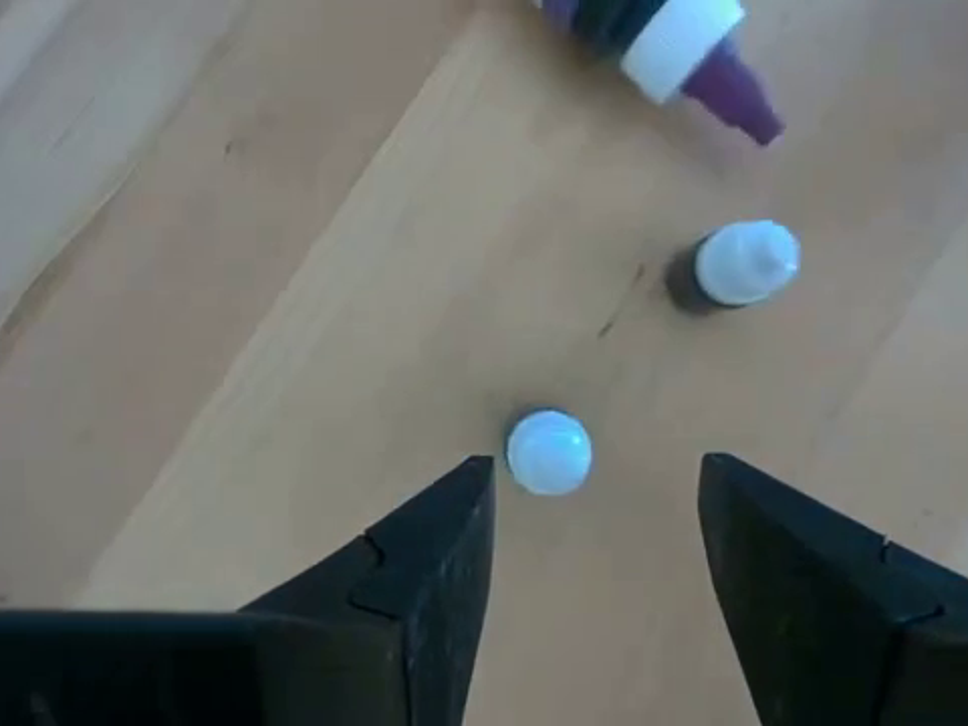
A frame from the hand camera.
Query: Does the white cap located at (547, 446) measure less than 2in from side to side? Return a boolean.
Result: True
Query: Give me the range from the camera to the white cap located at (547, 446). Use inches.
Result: 5in.
